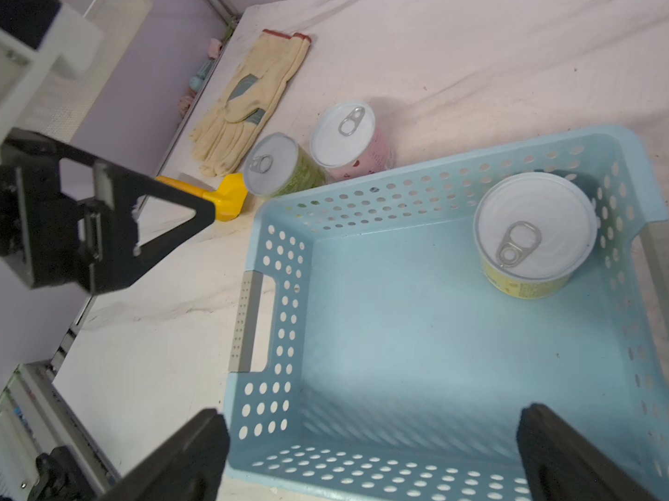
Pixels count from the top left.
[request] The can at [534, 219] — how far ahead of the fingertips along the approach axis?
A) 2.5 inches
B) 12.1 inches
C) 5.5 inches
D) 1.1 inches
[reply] C
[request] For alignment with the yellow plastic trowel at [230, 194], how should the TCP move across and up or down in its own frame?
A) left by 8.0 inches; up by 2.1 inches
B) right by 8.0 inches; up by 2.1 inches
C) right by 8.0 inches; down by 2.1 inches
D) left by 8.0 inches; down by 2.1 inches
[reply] D
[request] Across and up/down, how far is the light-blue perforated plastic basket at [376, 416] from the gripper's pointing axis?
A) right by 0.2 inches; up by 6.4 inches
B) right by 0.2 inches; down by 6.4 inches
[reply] B
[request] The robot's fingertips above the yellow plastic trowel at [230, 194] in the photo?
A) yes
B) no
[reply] B
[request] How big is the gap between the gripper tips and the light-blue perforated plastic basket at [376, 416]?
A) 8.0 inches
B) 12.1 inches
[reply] A
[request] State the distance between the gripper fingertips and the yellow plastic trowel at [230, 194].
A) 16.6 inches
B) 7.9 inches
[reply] A
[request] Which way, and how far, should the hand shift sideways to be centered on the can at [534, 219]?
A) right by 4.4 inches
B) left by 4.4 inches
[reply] A
